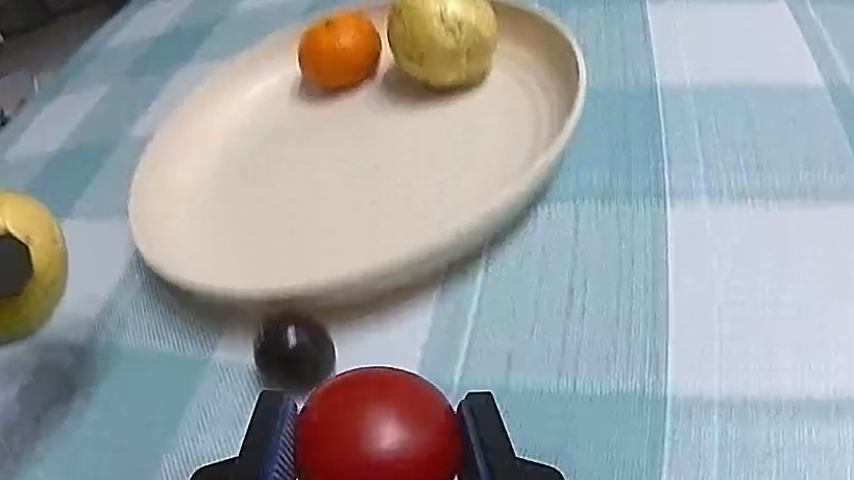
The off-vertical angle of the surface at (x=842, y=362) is 90°.
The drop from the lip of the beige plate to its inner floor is 1 inch.
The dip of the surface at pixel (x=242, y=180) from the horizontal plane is 2°.
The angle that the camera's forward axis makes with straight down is 46°.
